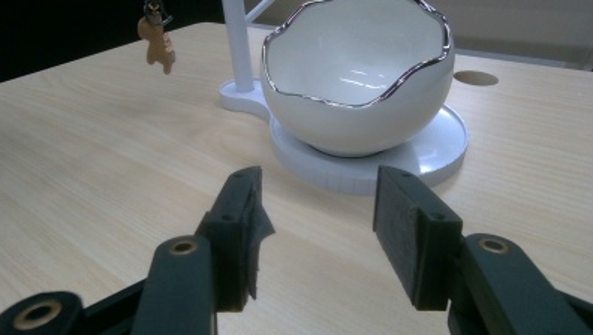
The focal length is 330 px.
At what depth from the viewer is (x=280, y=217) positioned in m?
0.217

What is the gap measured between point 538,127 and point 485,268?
30.8cm

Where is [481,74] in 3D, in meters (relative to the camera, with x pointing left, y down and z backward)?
(-0.230, -0.117, -0.409)

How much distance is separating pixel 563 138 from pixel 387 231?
0.286m

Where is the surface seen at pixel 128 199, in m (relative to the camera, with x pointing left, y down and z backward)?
(0.124, 0.024, -0.236)

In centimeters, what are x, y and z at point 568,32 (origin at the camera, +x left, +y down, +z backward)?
(-104.4, -52.1, -127.0)

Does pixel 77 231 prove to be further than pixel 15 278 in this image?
Yes

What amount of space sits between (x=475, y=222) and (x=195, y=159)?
0.705ft

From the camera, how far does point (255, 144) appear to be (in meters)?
0.291

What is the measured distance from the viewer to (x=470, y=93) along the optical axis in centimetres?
36.2

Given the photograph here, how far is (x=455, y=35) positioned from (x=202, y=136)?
1.507 meters

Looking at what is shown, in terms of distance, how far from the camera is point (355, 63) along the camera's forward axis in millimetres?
279

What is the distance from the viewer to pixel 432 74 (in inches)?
7.58

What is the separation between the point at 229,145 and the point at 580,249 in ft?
0.834

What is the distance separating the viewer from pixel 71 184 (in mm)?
253

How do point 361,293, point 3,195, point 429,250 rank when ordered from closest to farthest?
point 429,250 → point 361,293 → point 3,195

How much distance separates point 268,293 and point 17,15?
3.602 ft

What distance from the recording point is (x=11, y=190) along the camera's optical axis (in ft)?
0.814

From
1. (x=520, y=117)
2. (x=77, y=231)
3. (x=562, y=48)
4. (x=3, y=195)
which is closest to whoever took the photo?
(x=77, y=231)

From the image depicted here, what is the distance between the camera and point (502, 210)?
217 millimetres

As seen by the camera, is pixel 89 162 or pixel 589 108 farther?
pixel 589 108

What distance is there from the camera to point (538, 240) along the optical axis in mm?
196
